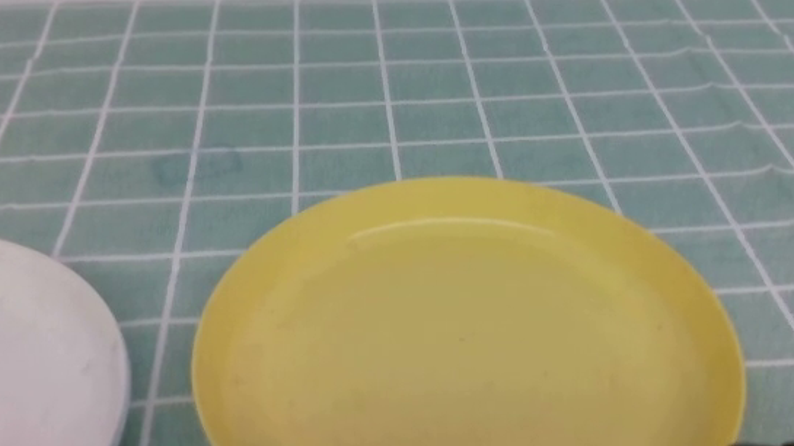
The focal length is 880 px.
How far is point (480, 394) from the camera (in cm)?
31.2
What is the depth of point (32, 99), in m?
0.438
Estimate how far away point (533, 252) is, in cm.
36.8
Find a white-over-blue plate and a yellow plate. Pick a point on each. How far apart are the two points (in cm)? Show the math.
White-over-blue plate: at (29, 410), depth ≈ 30.3 cm
Yellow plate: at (465, 366), depth ≈ 32.2 cm
Gap in the image plane ≈ 15.0 cm
Depth gap = 32.2 - 30.3 = 1.9 cm
Total distance = sqrt(gap in the image plane^2 + depth gap^2) = sqrt(15.0^2 + 1.9^2) = 15.1 cm
